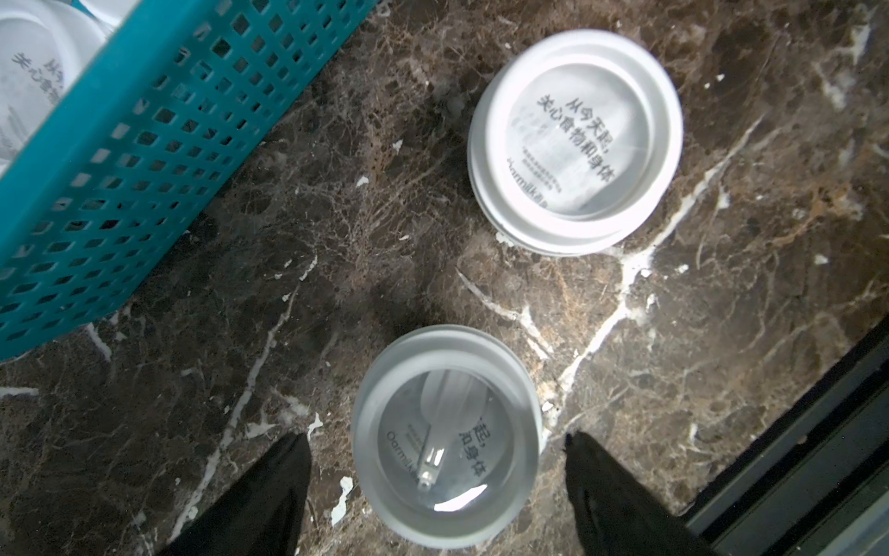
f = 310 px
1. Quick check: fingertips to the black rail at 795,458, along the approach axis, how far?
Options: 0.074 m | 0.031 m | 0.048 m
0.048 m
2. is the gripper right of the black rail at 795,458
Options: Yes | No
No
